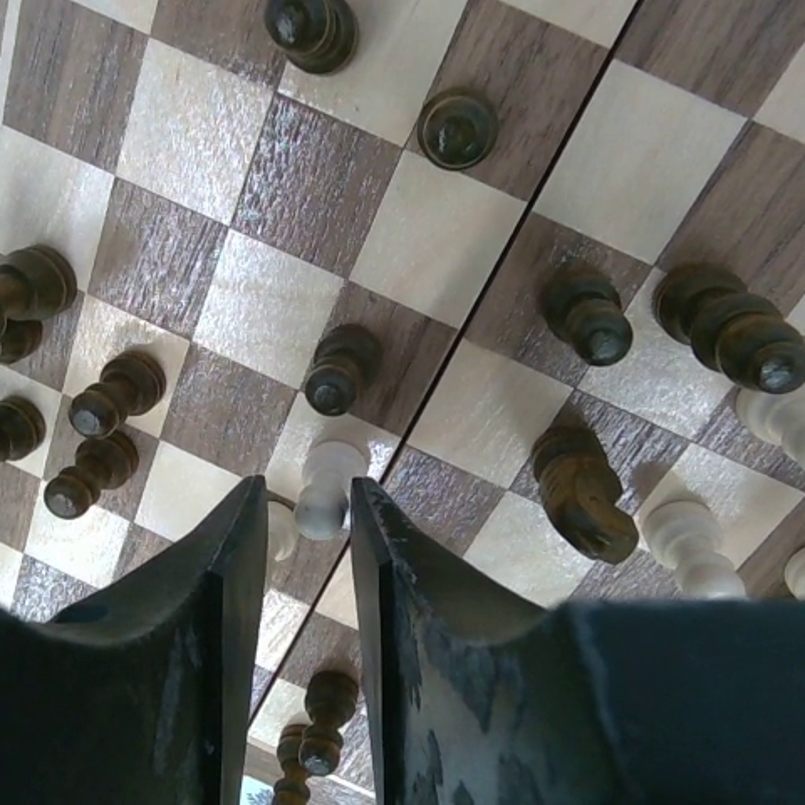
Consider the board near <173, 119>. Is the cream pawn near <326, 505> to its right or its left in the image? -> right
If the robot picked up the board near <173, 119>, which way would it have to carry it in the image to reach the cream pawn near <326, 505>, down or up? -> down
